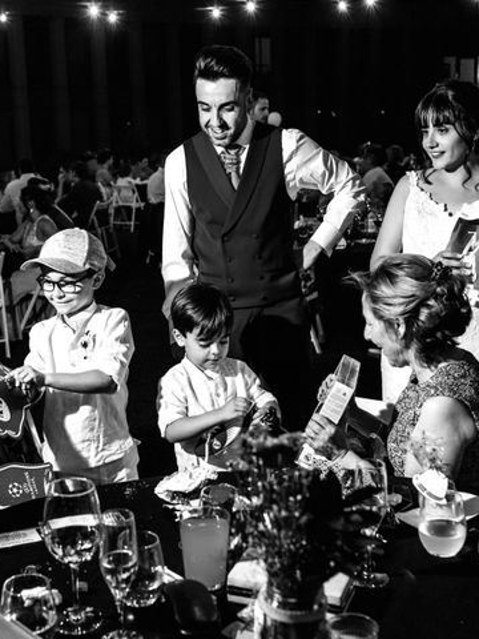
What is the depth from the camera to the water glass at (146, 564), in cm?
157.6
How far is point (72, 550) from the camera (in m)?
1.57
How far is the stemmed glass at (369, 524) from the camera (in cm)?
165.0
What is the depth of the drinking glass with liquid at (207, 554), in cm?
165.1
